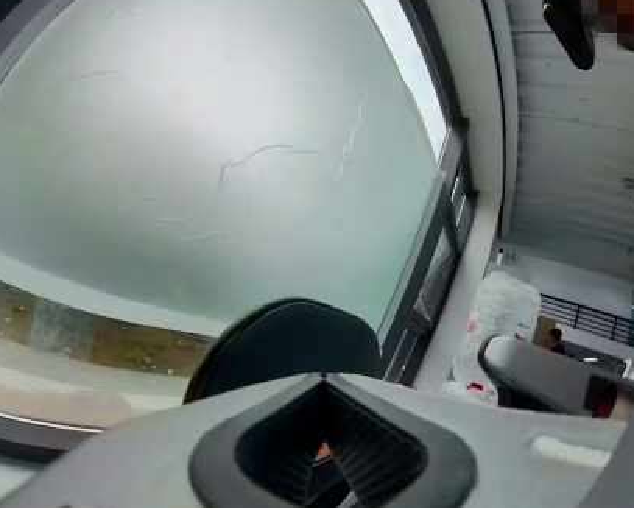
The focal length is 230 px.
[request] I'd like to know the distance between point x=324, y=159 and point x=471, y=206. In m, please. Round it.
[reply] Approx. 2.02 metres.
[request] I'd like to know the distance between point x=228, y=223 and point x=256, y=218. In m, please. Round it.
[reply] Approx. 0.07 metres.
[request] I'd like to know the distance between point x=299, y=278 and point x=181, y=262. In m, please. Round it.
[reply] Approx. 0.35 metres.
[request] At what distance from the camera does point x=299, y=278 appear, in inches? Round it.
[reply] Approx. 28 inches.
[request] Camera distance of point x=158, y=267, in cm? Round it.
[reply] Approx. 42 centimetres.
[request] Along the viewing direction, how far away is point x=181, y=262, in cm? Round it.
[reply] Approx. 46 centimetres.
